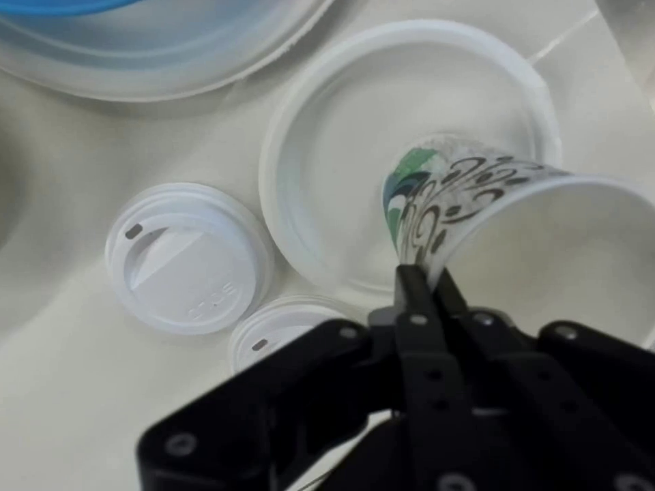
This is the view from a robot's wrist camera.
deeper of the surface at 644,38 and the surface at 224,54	the surface at 644,38
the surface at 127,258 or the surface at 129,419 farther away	the surface at 129,419
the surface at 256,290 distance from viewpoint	28 cm
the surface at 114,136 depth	25 cm
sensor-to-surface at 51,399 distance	32 cm
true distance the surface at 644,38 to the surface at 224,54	36 cm
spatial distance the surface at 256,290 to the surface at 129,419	14 cm
